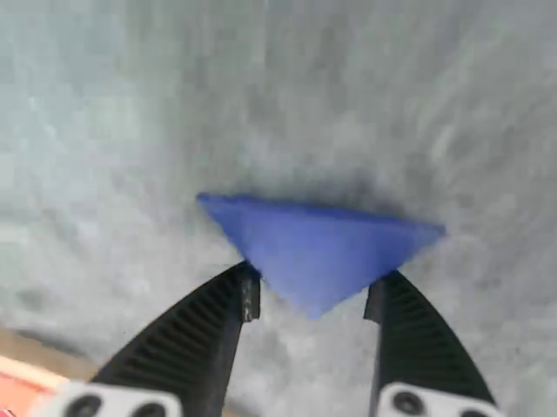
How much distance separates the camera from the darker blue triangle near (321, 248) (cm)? Estimated at 11.5 cm.
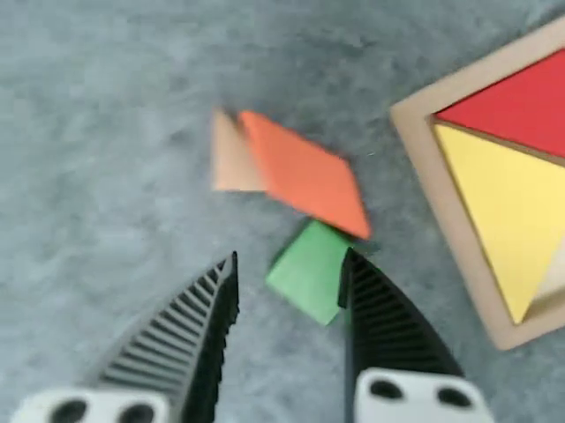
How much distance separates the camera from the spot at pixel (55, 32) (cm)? Estimated at 14.8 cm.
